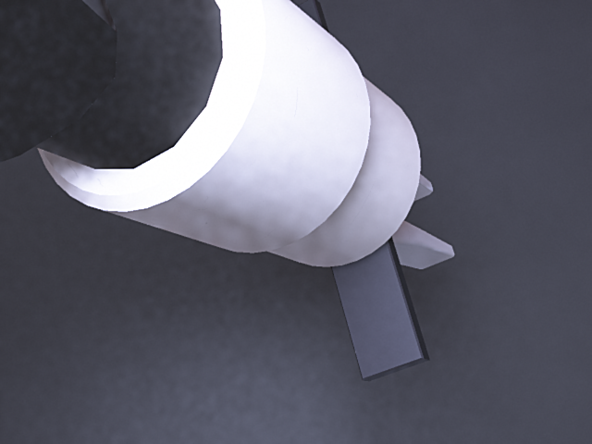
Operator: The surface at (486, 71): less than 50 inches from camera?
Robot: yes
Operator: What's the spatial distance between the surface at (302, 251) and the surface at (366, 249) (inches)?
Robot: ~0.9 inches
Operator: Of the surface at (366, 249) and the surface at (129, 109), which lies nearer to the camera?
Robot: the surface at (129, 109)
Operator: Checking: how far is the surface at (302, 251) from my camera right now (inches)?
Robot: ~10.3 inches
